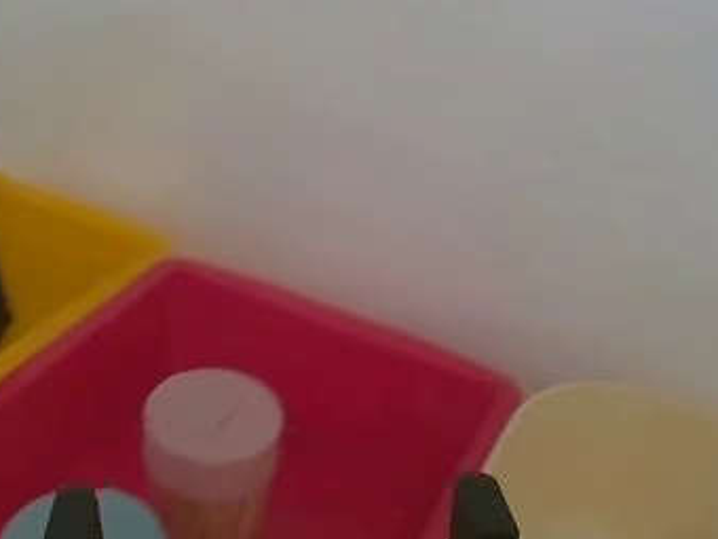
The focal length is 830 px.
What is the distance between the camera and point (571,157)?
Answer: Point (571,157) sits about 360 millimetres away.
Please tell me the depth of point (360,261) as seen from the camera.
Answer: I'd estimate 421 millimetres.
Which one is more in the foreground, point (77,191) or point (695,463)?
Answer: Point (695,463).
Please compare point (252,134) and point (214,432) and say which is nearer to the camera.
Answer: Point (214,432), I think.
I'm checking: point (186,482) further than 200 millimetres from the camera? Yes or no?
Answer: yes
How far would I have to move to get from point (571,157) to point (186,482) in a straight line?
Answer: ~204 millimetres
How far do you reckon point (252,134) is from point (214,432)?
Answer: Just about 180 millimetres.
